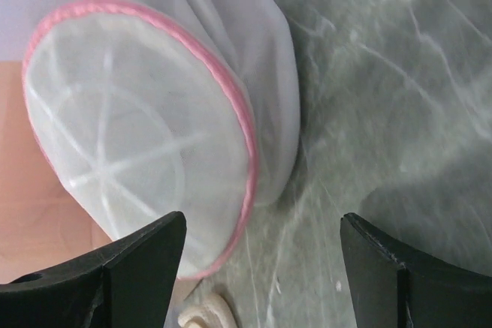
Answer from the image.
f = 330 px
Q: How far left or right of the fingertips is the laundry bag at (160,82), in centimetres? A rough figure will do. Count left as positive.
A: +5
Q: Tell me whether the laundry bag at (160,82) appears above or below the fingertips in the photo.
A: above
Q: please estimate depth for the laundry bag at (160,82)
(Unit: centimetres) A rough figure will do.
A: 16
